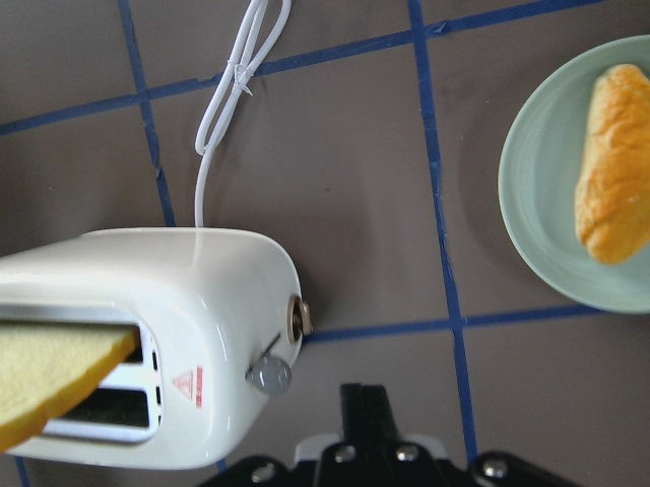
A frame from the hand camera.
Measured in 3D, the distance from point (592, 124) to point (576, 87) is 0.032 m.
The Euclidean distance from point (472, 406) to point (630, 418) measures 0.128 m.
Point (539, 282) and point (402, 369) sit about 0.139 m from each other.
